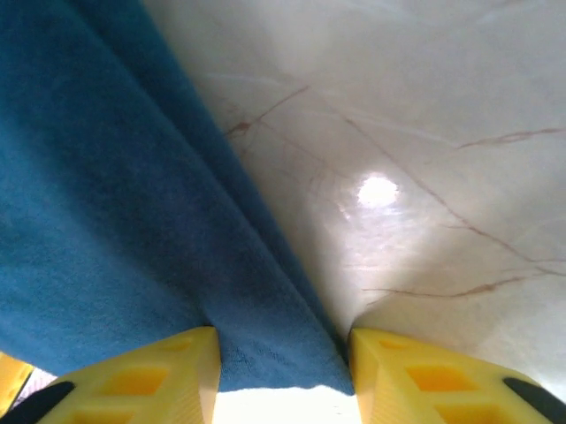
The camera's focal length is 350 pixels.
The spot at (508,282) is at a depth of 6.1 cm.
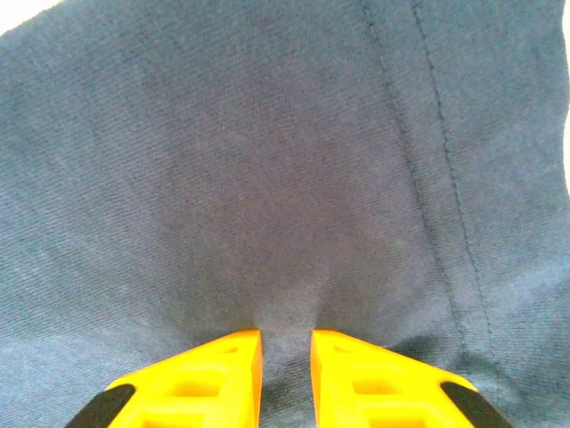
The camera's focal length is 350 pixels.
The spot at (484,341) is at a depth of 8.0 cm.
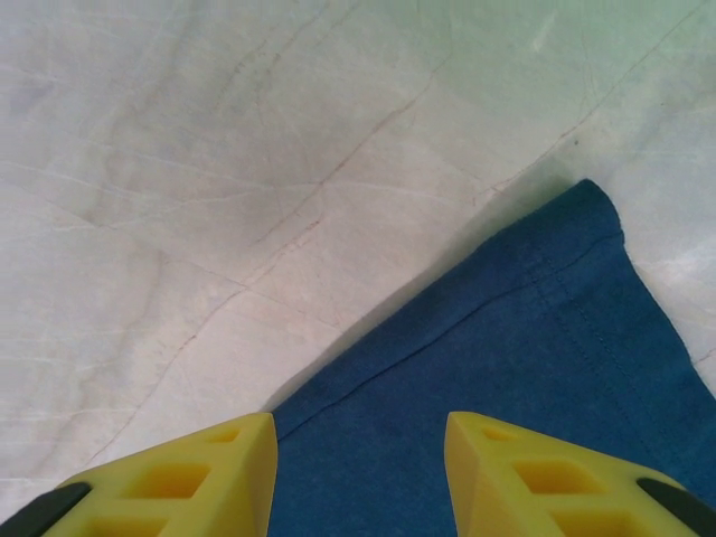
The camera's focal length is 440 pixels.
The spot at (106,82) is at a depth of 11.4 cm.
